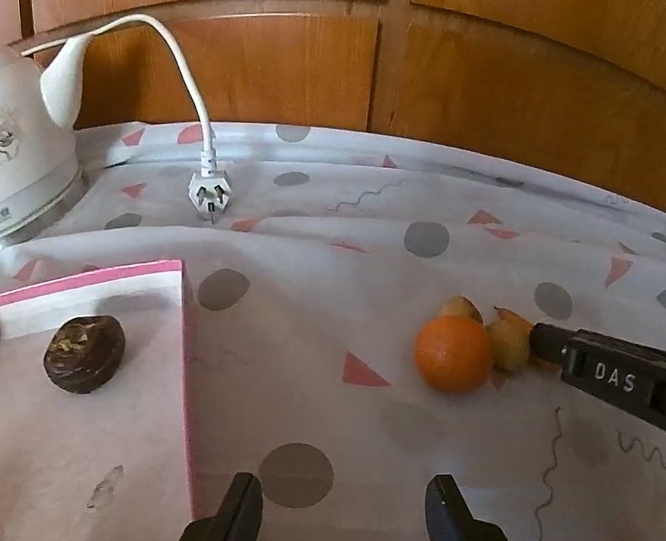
The camera is separated from point 299,156 by 0.391 meters.
Of point 109,67 and point 428,334, the one with the larger depth is point 109,67.
For point 461,396 versus point 194,185, the deeper object is point 194,185.
The photo places point 564,469 at a depth of 0.170 meters.
